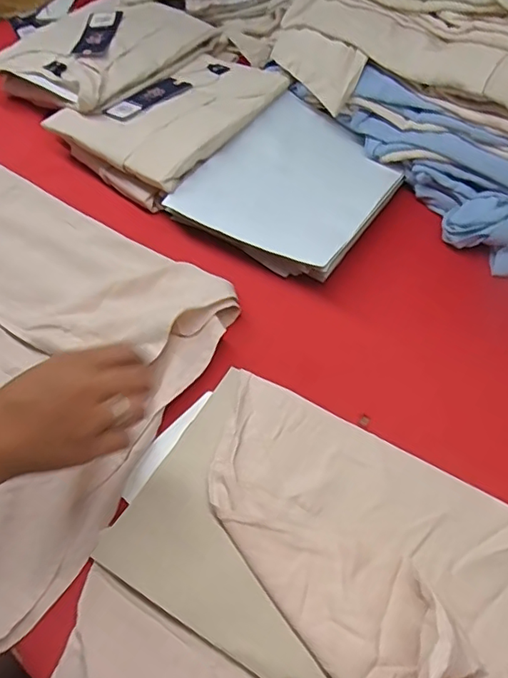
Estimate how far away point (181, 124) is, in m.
0.672
